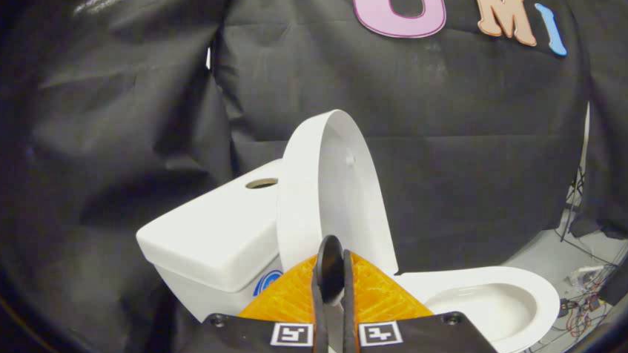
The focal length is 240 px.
Checking: how far is the spot at pixel (428, 102) from my camera right now?
1: 56.5 cm 2: 30.6 cm
Answer:
1
Checking: how far is the spot at pixel (440, 179) from my camera right now?
1: 31.9 cm 2: 62.1 cm
Answer:
2
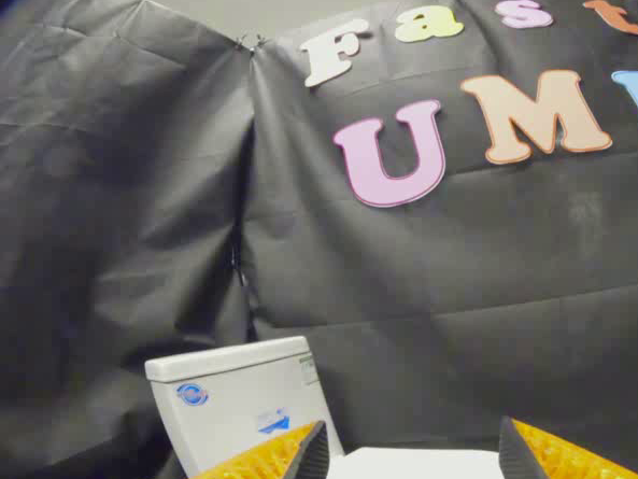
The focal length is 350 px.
Checking: how far is the spot at pixel (206, 110) from my camera right now?
1: 54.2 cm 2: 108.4 cm
Answer:
2
Checking: how far is the spot at pixel (353, 248) from my camera right now?
1: 41.7 cm 2: 89.2 cm
Answer:
2
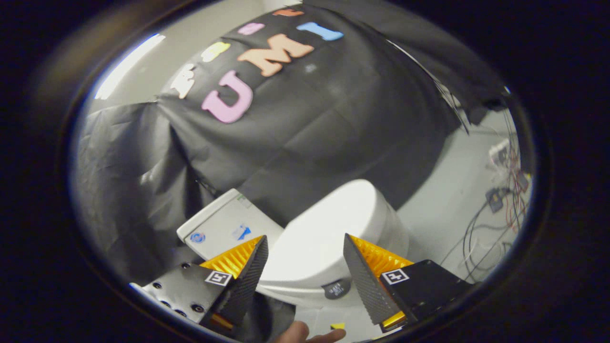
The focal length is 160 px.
Checking: how far is the spot at pixel (255, 71) from my camera right now?
1: 15.6 cm 2: 116.4 cm 3: 59.5 cm 4: 30.4 cm
Answer:
3
Checking: how far is the spot at pixel (198, 248) from my camera right now?
1: 32.4 cm 2: 65.0 cm 3: 16.2 cm
Answer:
1
